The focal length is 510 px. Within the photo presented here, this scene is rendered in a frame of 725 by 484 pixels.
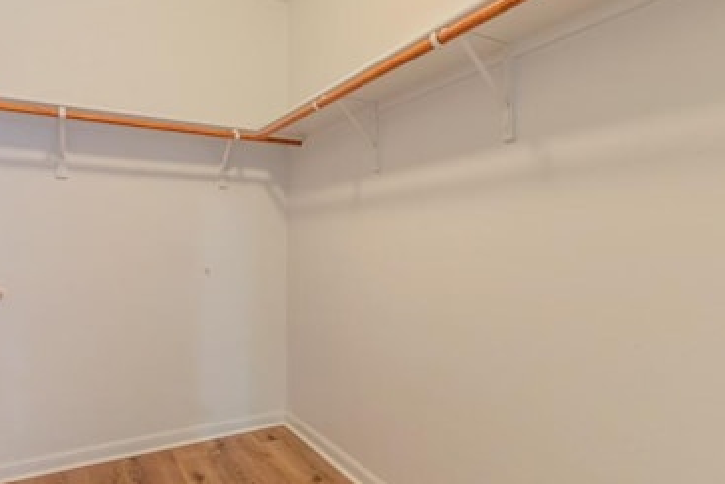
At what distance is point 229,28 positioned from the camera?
2.90 m

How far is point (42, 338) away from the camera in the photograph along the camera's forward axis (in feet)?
8.20

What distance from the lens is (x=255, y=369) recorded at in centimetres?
302

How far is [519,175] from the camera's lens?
1537 mm

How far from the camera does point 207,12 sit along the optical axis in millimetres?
2842

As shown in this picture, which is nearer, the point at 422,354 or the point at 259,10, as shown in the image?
the point at 422,354

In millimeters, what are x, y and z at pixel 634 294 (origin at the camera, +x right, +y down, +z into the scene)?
(674, 130, 1213)

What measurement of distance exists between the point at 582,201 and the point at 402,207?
864 mm

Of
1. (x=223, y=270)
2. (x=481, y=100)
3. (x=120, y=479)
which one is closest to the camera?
(x=481, y=100)

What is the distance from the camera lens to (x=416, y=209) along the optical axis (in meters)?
2.00

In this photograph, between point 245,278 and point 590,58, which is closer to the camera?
point 590,58

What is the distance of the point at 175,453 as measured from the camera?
2.70 m

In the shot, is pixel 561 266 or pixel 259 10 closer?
pixel 561 266

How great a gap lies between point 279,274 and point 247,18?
1.49m

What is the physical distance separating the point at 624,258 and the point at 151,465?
2.38 meters

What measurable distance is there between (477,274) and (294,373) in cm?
168

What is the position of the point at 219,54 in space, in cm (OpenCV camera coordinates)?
(-78, -104, 288)

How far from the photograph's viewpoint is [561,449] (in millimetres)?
1403

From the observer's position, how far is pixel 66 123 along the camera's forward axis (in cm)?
253

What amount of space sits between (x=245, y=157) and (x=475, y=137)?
1.64 metres

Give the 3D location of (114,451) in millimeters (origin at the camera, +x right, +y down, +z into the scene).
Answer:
(-1232, 1051, 2646)

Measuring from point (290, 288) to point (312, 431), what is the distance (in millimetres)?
814

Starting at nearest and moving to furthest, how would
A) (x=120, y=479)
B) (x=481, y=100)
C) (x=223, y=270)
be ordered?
(x=481, y=100)
(x=120, y=479)
(x=223, y=270)
